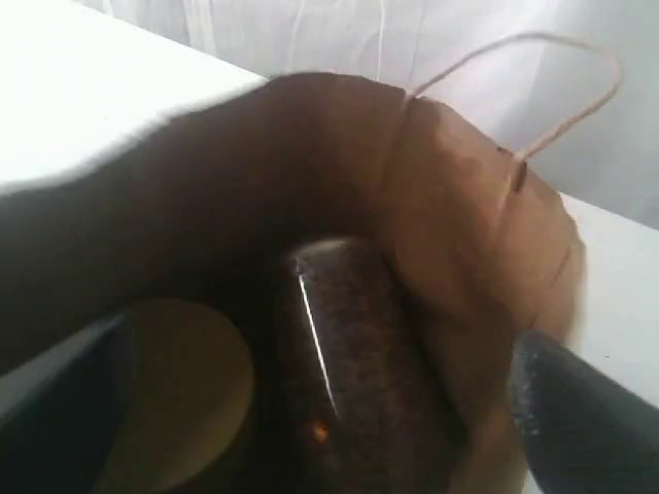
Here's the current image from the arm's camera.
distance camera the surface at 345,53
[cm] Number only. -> 68.0
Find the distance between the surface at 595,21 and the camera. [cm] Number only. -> 50.2
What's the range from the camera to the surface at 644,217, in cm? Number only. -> 60.9
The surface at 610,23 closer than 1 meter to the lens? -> yes
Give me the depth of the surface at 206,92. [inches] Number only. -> 26.0
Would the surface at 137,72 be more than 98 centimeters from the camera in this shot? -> no
